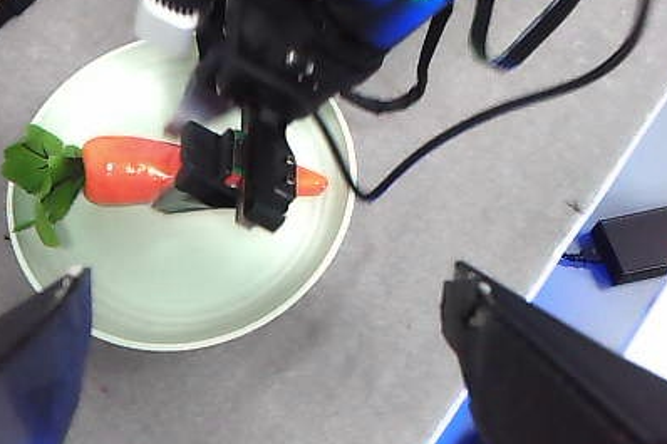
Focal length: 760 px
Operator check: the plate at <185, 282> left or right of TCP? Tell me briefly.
Measured against the claw, the plate at <185, 282> lies left.
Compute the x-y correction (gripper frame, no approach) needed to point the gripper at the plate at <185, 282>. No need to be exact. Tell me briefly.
It's 5 centimetres left and 16 centimetres down.
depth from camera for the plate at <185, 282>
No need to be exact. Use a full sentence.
The plate at <185, 282> lies at roughly 43 centimetres from the camera.
